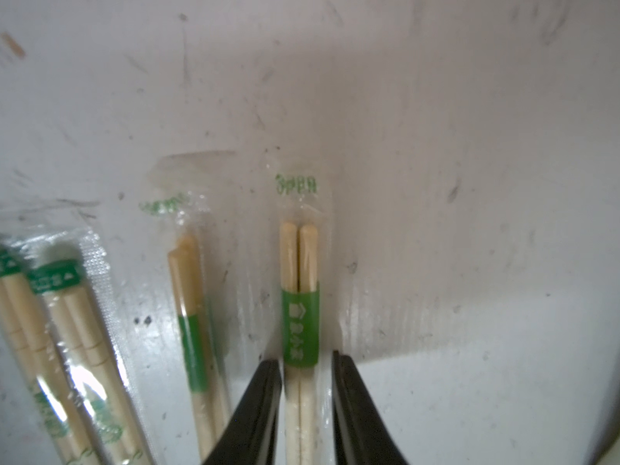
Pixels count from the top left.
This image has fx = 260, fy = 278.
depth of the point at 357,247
about 0.089 m
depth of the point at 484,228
about 0.095 m
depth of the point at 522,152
about 0.090 m
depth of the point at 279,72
about 0.071 m
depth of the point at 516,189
about 0.093 m
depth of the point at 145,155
about 0.070 m
